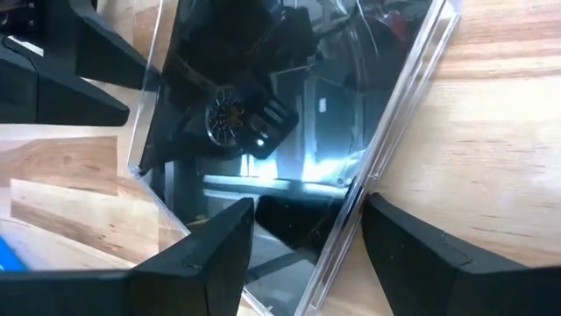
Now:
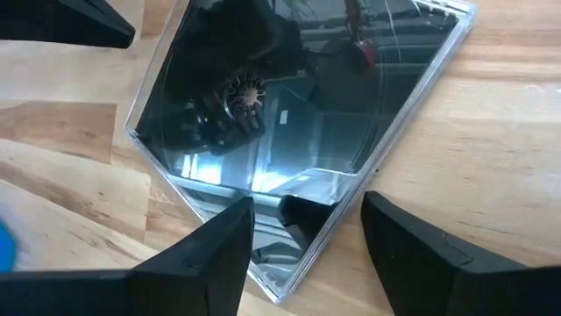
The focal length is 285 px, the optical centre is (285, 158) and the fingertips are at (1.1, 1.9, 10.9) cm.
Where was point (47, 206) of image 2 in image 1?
[62, 242]
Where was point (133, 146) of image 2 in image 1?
[135, 180]
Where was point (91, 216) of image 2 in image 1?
[105, 248]
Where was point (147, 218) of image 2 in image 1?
[159, 246]
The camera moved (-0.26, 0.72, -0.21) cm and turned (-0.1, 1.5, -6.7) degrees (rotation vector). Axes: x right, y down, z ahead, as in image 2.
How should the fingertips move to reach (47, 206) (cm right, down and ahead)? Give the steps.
Same point in image 1: (62, 242)
Lens distortion: small
Corrected for the turn = (62, 242) rotated by (0.1, -1.5, 6.7) degrees = (41, 216)
Disparity in y = 216 − 206 = 10 px
Pixels from centre = 216 − 158 = 58 px
Depth = (focal length × move down − pixels from centre × move ahead) / disparity = (285 × 0.72 − 58 × (-0.21)) / 10 = (205.2 − (-12.18)) / 10 = 217.38 / 10 = 21.7 cm
Right of the camera ≈ -18.5 cm
Down from the camera ≈ 3.8 cm
From the fingertips = (right, down, depth) − fingertips = (-18.5, 3.8, 21.7) − (1.1, 1.9, 10.9) = (-19.6, 1.9, 10.8) cm
Would the fingertips close on that exact spot? no
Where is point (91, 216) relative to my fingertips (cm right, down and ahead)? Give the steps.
Same point in image 1: (105, 248)
Lens distortion: small
Corrected for the turn = (105, 248) rotated by (0.1, -1.5, 6.7) degrees = (85, 227)
Disparity in y = 227 − 216 = 11 px
Pixels from centre = 227 − 158 = 69 px
Depth = (focal length × move down − pixels from centre × move ahead) / disparity = (285 × 0.72 − 69 × (-0.21)) / 11 = (205.2 − (-14.49)) / 11 = 219.69 / 11 = 20.0 cm
Right of the camera ≈ -13.9 cm
Down from the camera ≈ 4.1 cm
From the fingertips = (right, down, depth) − fingertips = (-13.9, 4.1, 20.0) − (1.1, 1.9, 10.9) = (-15.0, 2.2, 9.1) cm
Would the fingertips close on that exact spot? no
